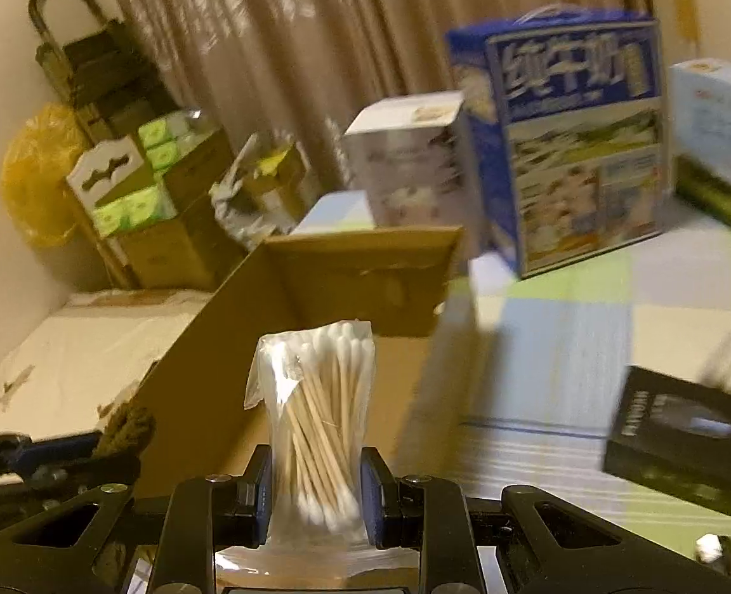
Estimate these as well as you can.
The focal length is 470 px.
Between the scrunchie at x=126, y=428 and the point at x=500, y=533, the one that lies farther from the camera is the scrunchie at x=126, y=428.
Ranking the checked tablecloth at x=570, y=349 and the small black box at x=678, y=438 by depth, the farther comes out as the checked tablecloth.
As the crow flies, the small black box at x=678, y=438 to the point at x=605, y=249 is 30.5 centimetres.
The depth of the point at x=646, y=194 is 49.8 centimetres.
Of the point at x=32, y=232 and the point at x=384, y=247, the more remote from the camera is the point at x=32, y=232.
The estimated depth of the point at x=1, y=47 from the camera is 118.1 centimetres.
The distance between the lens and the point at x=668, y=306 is 44.0 centimetres.
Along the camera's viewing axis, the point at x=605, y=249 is 53.2 centimetres out.
